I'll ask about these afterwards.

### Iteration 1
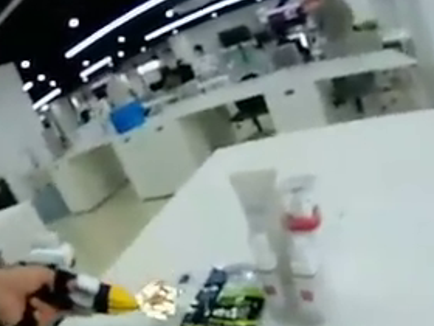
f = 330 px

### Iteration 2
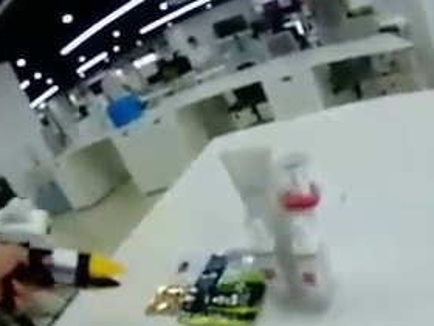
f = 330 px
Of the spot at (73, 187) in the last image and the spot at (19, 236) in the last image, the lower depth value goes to the spot at (19, 236) in the last image.
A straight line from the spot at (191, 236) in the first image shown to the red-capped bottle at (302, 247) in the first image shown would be 377 mm long.
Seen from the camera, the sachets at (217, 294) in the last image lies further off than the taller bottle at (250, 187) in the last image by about 65 mm.
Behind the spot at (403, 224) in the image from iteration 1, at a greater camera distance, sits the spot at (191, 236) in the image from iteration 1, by 210 mm.
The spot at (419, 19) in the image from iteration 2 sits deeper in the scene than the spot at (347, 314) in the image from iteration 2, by 1767 mm.
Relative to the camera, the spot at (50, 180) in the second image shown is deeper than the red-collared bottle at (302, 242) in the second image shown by 3623 mm.
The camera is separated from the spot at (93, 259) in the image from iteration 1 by 2386 mm.
